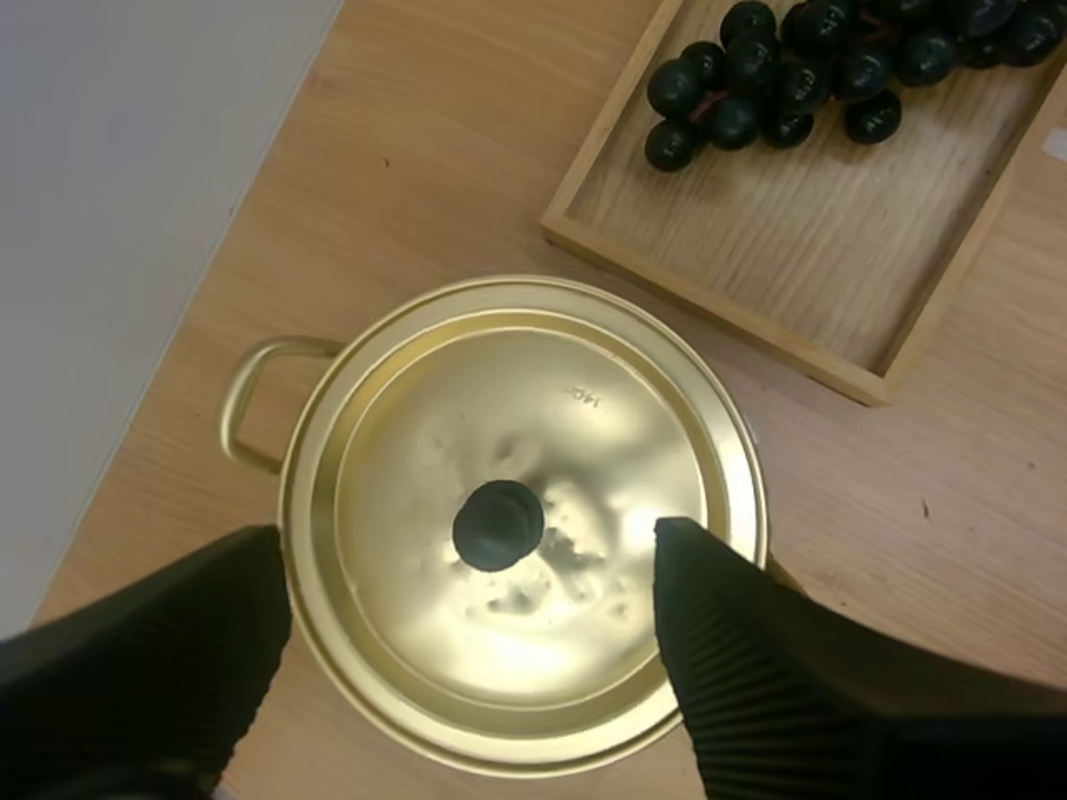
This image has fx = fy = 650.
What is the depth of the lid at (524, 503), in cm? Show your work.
Real size ≈ 17.2 cm
Endpoints: (394, 739), (634, 306)
Size in pixels = √((634 - 394)² + (739 - 306)²) = 495 px
Depth = focal length · real size / size in pixels = 650 · 17.2 / 495 = 22.6 cm
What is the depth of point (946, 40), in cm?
22.6
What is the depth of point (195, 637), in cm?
9.0
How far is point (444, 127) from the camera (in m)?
0.307
